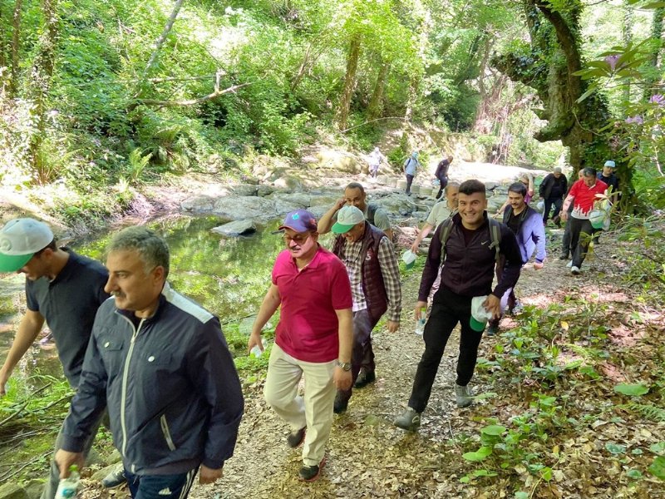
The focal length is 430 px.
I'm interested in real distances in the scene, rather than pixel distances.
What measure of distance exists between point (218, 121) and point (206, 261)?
13.9 m

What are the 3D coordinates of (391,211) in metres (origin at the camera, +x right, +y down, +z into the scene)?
(2.27, -1.46, 16.75)

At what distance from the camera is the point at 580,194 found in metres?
7.36

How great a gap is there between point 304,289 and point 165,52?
56.1 ft

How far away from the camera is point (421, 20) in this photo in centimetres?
2886

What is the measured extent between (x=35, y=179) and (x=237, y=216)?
19.9 ft

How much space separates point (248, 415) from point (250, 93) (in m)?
21.3

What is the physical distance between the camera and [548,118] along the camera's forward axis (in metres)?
11.9

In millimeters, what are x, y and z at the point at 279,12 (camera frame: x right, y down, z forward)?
(-3436, -15450, 28203)

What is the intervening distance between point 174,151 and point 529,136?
31532mm

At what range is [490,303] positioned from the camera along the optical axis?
3492mm

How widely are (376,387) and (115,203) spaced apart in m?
11.4

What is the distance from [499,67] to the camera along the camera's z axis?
13258mm

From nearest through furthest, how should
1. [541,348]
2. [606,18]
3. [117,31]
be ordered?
[541,348], [117,31], [606,18]

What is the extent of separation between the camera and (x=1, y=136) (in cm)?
1032

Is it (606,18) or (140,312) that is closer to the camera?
(140,312)

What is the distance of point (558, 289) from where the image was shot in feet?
22.9

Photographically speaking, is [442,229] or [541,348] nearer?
[442,229]

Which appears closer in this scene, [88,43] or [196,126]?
[88,43]

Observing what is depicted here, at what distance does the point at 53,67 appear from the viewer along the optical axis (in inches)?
436

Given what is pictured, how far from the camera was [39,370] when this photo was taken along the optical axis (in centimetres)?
609

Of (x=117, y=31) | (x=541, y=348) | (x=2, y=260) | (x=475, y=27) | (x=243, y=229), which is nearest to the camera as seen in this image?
(x=2, y=260)

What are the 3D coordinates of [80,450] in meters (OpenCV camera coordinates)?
(-1.31, 1.04, 2.24)
